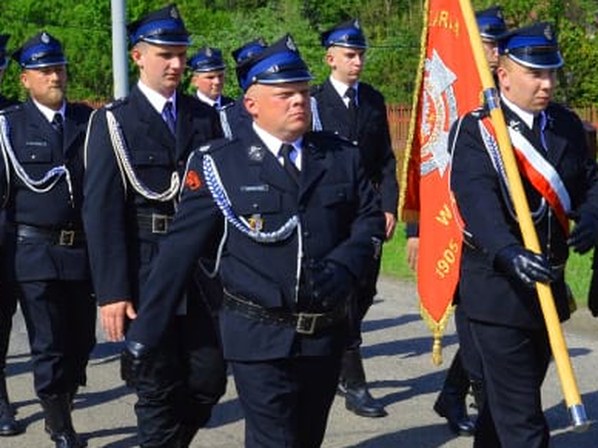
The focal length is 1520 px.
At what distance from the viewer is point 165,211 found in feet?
21.5

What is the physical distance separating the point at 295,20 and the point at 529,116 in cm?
4602

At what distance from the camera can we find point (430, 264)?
6.02 metres

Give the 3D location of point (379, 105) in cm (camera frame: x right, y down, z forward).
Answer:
(45, -67, 855)

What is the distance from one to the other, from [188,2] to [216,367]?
6845 cm

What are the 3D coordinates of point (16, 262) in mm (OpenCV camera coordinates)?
(-1390, 189, 7413)

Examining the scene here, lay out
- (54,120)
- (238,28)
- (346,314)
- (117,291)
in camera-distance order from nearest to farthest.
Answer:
(346,314) → (117,291) → (54,120) → (238,28)

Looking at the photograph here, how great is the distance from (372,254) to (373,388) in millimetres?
4073

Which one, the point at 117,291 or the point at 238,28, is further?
the point at 238,28

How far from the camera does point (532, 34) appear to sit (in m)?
5.66

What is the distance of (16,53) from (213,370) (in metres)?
2.35

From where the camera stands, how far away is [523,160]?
5.62m

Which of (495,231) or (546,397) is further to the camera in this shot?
(546,397)

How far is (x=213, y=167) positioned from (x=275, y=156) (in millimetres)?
228

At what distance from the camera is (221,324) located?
527cm

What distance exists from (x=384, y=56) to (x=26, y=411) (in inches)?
1368

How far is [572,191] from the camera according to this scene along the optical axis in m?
5.76

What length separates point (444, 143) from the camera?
6.02 metres

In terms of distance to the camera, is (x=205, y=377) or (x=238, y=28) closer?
(x=205, y=377)

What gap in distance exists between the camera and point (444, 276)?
5.90 m

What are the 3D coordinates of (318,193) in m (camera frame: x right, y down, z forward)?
(0.06, -0.10, 5.14)

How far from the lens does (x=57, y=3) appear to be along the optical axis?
5907 centimetres

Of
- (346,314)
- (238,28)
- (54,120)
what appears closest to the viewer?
(346,314)
